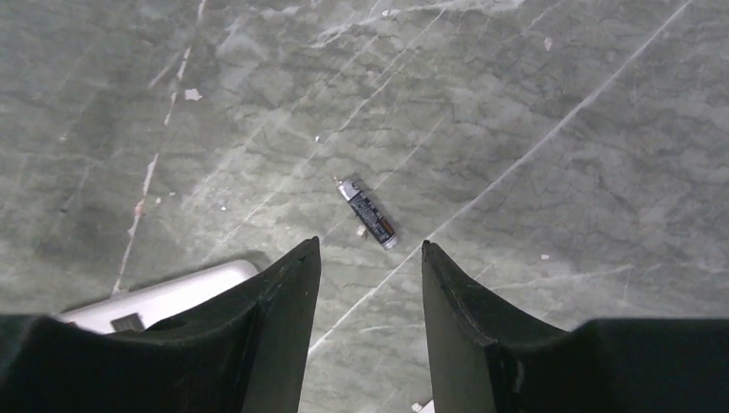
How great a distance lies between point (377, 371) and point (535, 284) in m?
0.102

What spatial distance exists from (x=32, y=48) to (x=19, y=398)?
0.252 meters

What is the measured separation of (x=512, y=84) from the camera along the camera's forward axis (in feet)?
0.650

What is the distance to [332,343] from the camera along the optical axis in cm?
24.1

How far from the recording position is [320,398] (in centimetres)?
25.0

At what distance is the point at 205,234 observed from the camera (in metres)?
0.232

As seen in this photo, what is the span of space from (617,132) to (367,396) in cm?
19.9

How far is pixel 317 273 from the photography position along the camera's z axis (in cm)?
14.2

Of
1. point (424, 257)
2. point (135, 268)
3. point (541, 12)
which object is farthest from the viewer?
point (135, 268)

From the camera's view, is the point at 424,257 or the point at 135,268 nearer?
the point at 424,257

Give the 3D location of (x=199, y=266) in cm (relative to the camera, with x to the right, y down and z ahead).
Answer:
(-9.2, 3.4, 23.7)

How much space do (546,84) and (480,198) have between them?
0.211 ft

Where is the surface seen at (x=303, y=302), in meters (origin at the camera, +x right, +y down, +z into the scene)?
(-0.017, 0.027, 0.120)

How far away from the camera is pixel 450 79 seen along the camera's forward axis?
0.200m

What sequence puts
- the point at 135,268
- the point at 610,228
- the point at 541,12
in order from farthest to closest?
the point at 135,268 > the point at 610,228 > the point at 541,12

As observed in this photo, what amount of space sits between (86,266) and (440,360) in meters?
0.232

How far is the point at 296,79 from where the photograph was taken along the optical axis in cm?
20.8

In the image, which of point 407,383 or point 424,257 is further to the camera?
point 407,383

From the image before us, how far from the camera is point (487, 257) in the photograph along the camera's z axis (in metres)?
0.220

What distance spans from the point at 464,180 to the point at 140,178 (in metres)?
0.173

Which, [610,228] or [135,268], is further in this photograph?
[135,268]

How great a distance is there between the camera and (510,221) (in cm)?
21.4

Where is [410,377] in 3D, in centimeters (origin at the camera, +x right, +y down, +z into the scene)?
(2.7, 9.9, 24.1)
